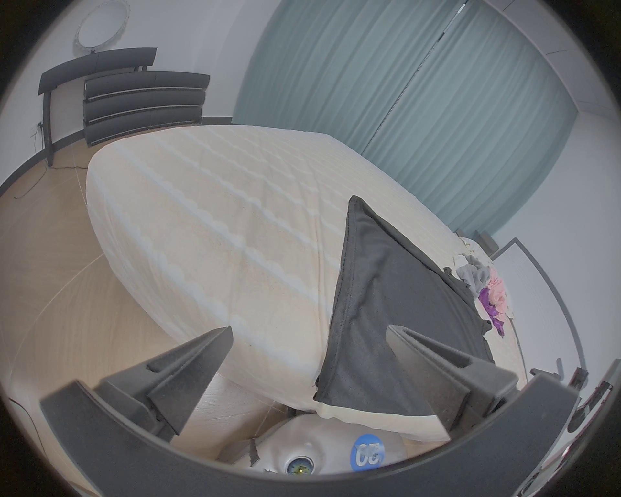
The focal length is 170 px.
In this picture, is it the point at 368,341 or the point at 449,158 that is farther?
the point at 449,158

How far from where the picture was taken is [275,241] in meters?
0.225

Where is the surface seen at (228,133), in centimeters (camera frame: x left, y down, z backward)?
(23.2, -33.2, -39.9)

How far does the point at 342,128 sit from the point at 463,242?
1.576 meters

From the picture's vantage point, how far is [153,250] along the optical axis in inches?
5.79

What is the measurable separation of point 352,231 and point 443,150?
1647 millimetres

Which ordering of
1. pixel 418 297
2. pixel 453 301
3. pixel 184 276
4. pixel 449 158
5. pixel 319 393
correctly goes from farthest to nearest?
pixel 449 158 → pixel 453 301 → pixel 418 297 → pixel 184 276 → pixel 319 393

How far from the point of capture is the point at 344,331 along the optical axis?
0.176m

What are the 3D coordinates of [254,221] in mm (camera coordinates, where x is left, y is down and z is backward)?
(76, -37, -229)

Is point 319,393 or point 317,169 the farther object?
point 317,169

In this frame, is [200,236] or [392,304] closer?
[200,236]

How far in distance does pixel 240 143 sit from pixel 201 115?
1870 mm

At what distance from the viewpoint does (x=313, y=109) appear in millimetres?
1398

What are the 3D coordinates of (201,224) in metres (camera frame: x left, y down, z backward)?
(0.132, -0.029, -0.186)

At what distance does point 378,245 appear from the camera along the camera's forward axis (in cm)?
33.4

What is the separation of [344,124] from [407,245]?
5.012 feet

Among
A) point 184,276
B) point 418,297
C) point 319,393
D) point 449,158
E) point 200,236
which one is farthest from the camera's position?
point 449,158

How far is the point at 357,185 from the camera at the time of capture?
566 millimetres

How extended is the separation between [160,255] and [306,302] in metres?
0.175

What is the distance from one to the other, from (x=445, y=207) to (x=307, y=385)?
77.29 inches

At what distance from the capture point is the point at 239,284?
0.168 metres

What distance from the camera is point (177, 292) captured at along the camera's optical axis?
148 millimetres

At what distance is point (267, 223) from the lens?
0.782 ft
